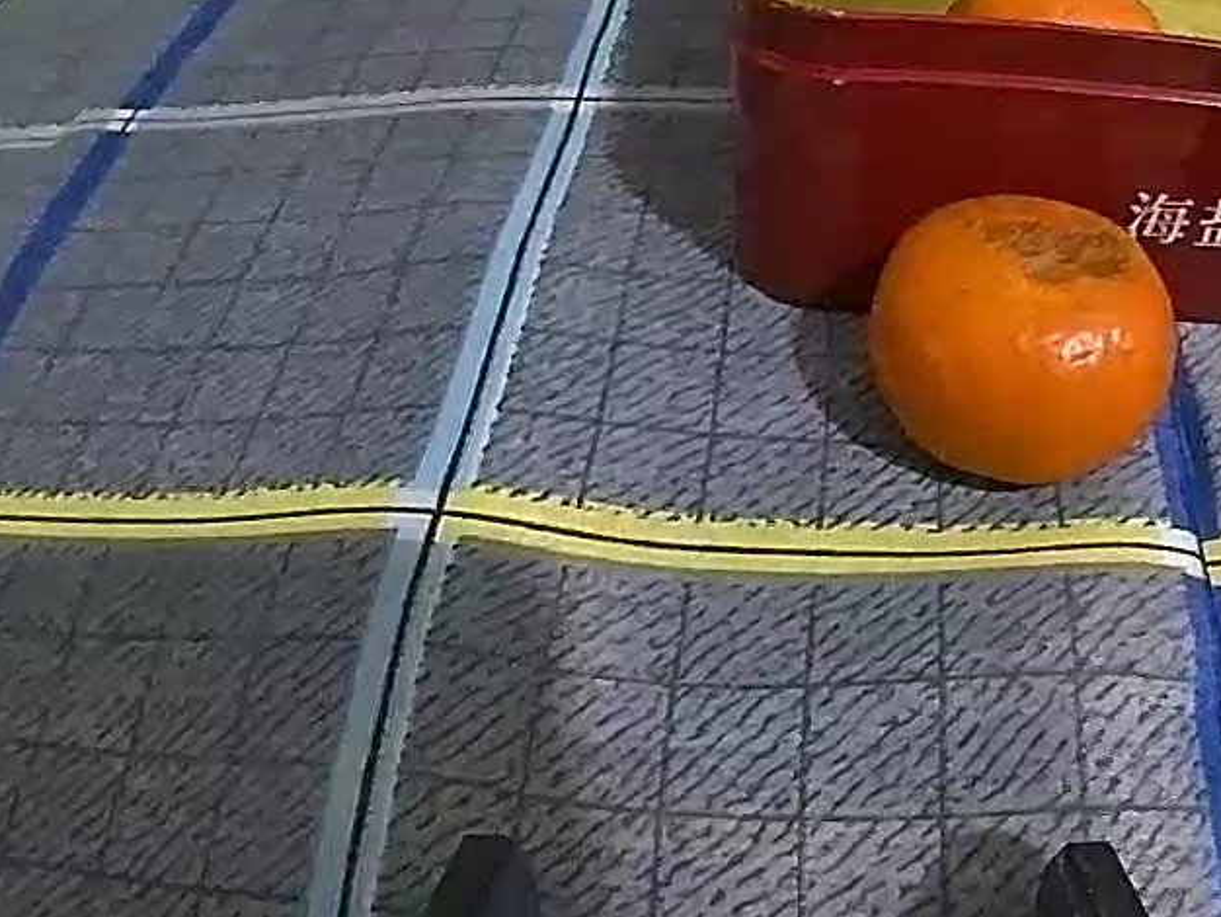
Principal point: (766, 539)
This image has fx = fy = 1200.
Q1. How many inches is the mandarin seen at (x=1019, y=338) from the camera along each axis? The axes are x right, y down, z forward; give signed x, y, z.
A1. 1.2, -1.1, 5.7

